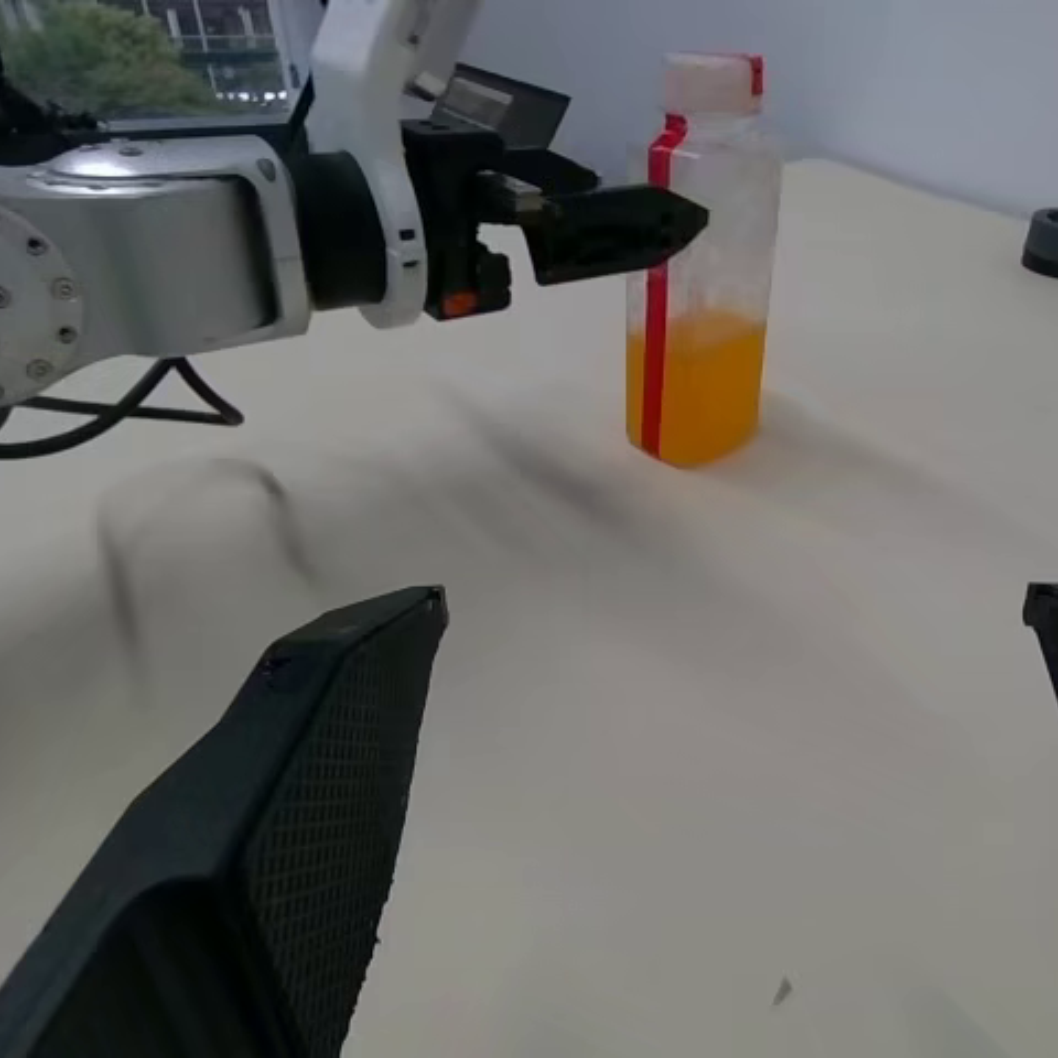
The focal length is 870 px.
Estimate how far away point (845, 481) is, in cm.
39.2
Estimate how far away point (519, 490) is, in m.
0.379
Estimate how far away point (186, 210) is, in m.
0.240
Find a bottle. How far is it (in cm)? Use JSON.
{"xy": [693, 263], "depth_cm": 33.9}
